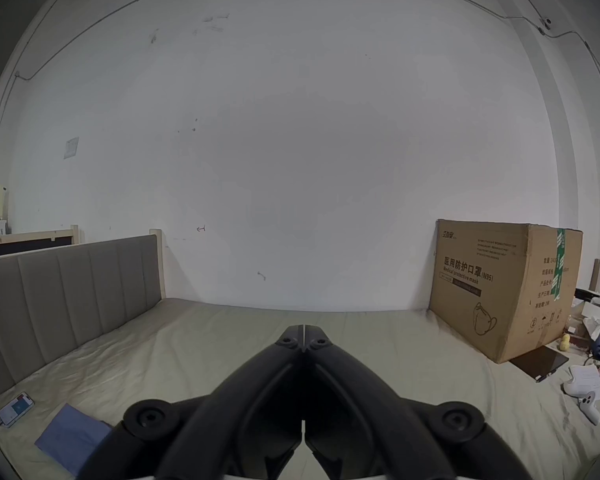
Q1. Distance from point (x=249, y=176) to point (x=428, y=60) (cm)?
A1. 134.2 cm

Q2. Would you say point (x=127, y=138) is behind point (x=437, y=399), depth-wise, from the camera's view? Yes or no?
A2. yes

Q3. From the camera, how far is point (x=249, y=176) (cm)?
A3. 106.7 cm

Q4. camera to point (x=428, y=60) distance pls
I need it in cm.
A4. 94.3 cm

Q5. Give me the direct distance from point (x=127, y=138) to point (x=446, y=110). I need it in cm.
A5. 196.5 cm

